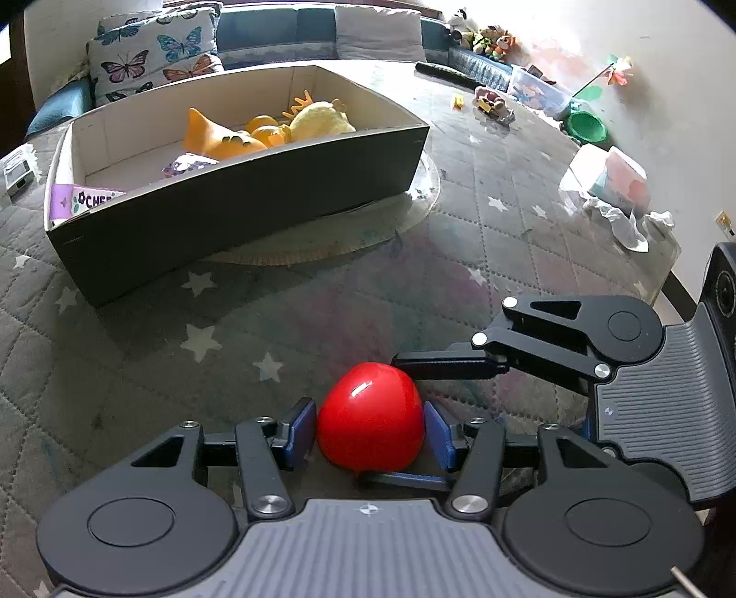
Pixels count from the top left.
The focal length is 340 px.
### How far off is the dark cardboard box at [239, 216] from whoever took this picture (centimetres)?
19.8 cm.

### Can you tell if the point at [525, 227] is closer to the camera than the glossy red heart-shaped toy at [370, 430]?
No.

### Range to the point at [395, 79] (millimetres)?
513 mm.

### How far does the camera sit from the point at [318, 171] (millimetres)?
208 mm.

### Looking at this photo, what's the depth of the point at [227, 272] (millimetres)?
205 mm.

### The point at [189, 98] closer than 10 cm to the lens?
No.

